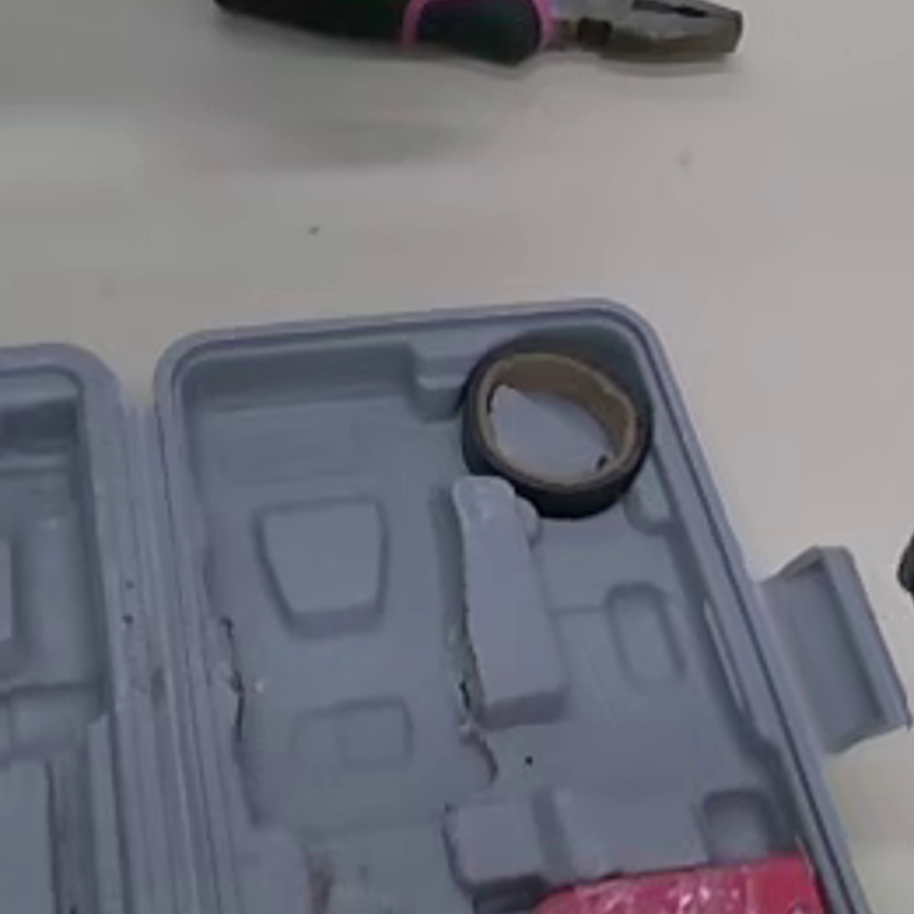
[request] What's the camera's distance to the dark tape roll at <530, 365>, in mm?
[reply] 325 mm, roughly.
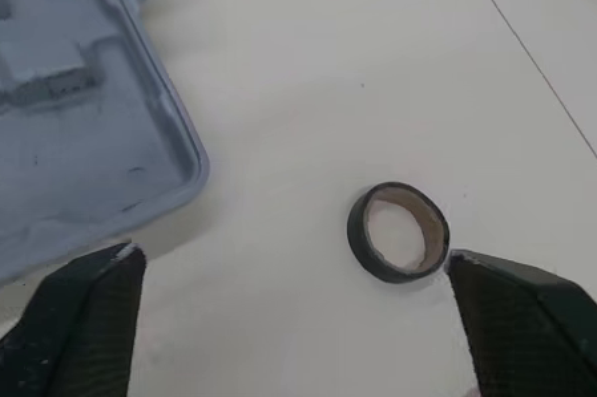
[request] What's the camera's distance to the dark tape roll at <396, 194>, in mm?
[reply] 233 mm, roughly.
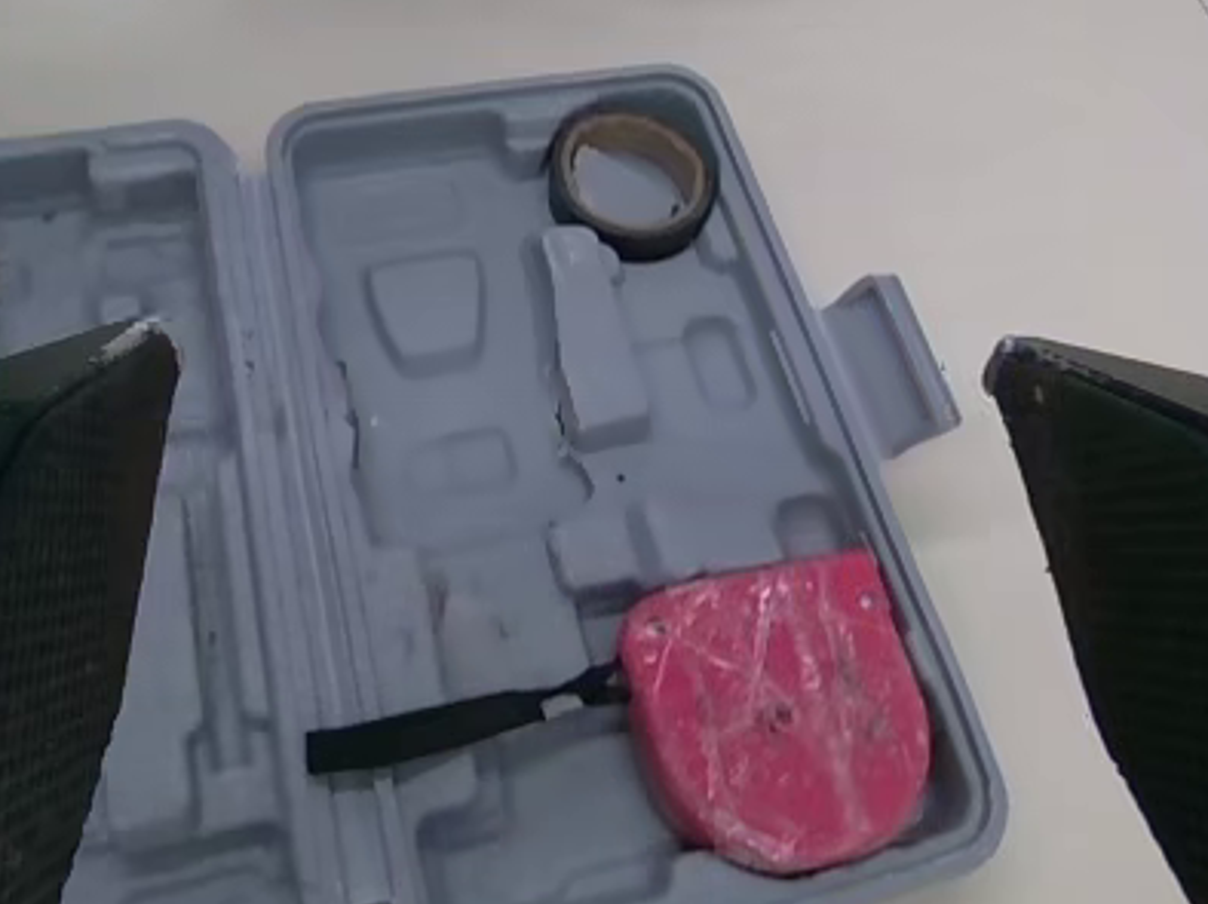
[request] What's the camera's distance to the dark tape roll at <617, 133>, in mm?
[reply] 317 mm, roughly.
